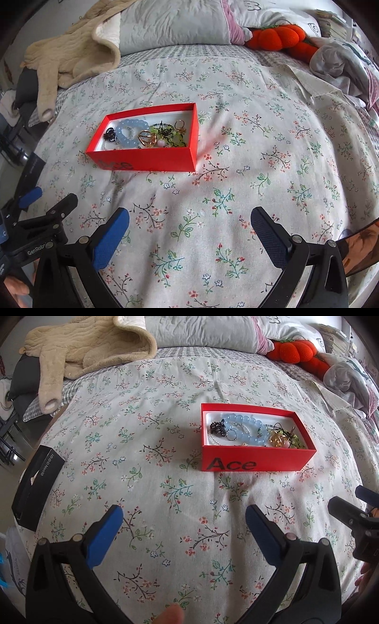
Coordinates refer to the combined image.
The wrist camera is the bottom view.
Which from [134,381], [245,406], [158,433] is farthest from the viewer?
[134,381]

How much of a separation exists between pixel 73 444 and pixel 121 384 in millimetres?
276

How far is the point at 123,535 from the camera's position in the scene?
16.5 cm

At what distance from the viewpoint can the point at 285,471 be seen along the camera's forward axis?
0.196 meters

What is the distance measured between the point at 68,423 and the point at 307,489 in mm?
582

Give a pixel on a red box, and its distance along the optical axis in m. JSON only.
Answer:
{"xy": [250, 460], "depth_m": 0.182}

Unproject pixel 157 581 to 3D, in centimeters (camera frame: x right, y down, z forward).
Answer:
(-3.1, 13.8, 13.2)

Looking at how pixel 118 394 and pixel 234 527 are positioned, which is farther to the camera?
pixel 118 394

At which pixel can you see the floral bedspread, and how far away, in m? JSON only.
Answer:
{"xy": [141, 434], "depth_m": 0.256}

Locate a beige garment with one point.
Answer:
(78,346)

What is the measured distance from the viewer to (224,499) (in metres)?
0.192

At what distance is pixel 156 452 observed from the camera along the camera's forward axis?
0.765 ft

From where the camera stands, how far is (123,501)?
7.69 inches

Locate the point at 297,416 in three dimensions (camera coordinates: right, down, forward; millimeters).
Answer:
(202, -86, 187)

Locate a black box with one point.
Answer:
[35, 488]

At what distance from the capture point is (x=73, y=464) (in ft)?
0.762

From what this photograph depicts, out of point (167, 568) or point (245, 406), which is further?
point (245, 406)

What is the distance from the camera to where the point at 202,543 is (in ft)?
0.522

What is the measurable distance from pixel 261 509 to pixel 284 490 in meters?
0.059

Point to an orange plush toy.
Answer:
[296, 350]

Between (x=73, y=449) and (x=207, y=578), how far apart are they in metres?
0.337

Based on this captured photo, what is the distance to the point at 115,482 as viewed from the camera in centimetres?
20.9
